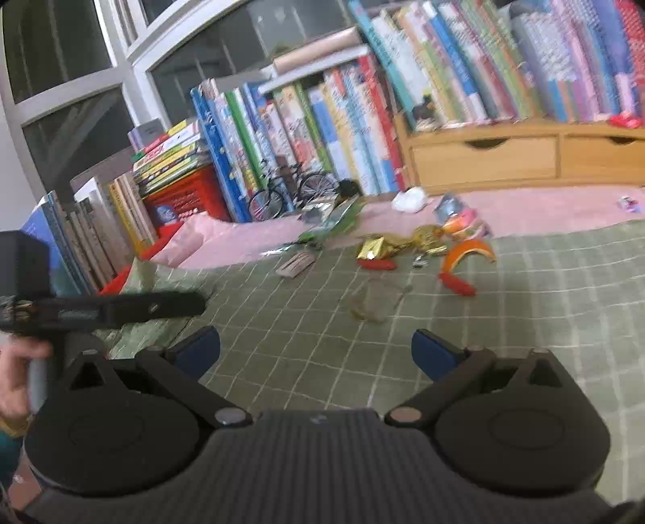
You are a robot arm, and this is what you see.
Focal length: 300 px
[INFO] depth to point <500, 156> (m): 0.356
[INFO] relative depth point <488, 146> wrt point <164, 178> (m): -0.211
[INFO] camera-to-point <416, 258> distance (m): 0.298
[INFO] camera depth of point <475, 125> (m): 0.374
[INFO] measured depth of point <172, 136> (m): 0.529
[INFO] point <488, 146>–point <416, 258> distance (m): 0.222
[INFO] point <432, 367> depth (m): 0.103
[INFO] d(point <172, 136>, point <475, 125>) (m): 0.561
